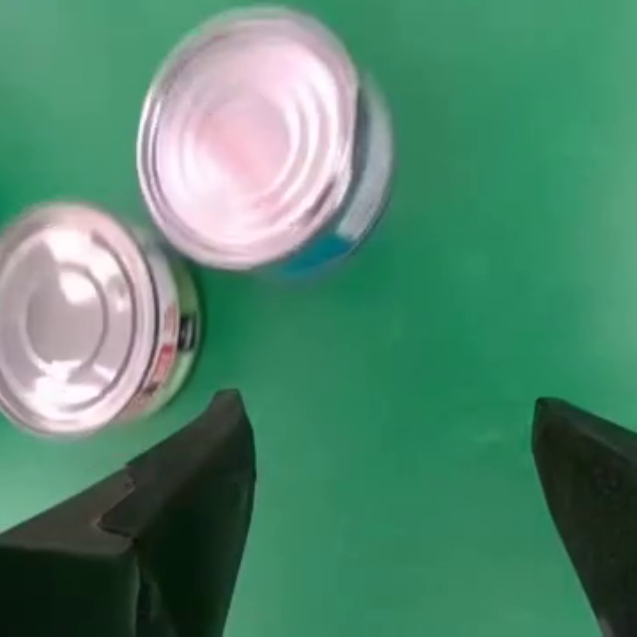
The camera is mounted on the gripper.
the silver-lidded tin at <262, 147> forward separation from the jaw tips along the tool axis - 92 mm
Vertical direction from the tool axis to the silver-lidded tin at <262, 147> in wrist view - up
the silver-lidded tin at <262, 147> lateral position vs fingertips - 37 mm to the left
